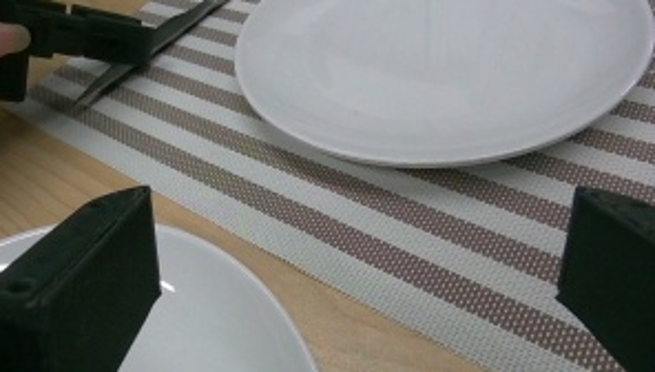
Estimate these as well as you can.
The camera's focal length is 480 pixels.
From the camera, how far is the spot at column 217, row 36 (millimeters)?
301mm
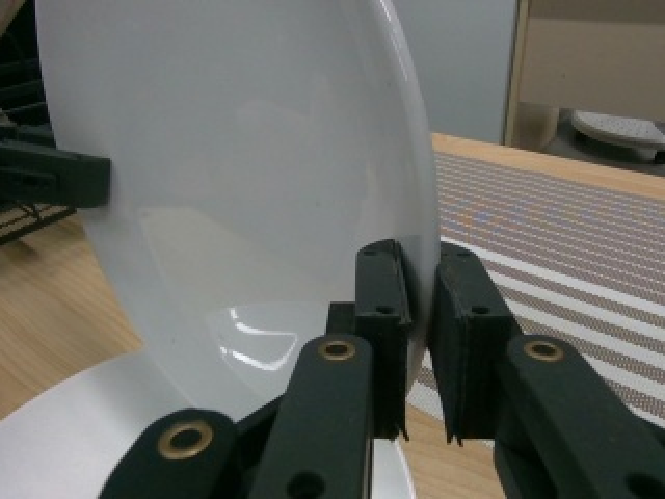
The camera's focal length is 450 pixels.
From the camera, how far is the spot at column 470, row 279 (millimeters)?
83mm
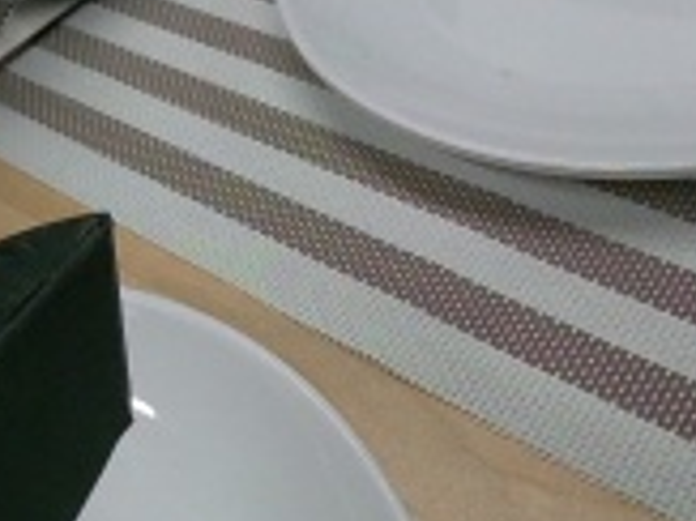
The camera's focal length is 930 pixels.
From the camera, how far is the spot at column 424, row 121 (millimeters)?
201mm
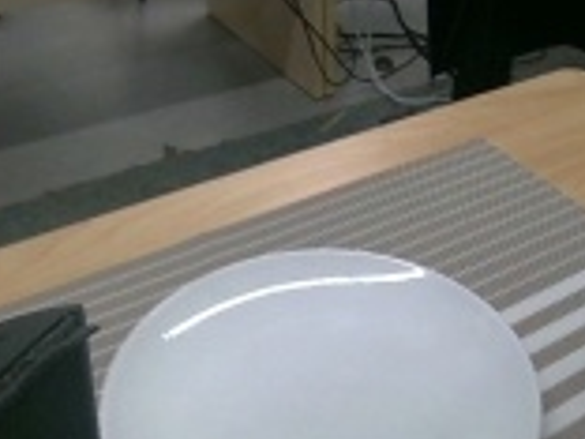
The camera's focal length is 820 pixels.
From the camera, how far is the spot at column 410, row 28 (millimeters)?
2047mm
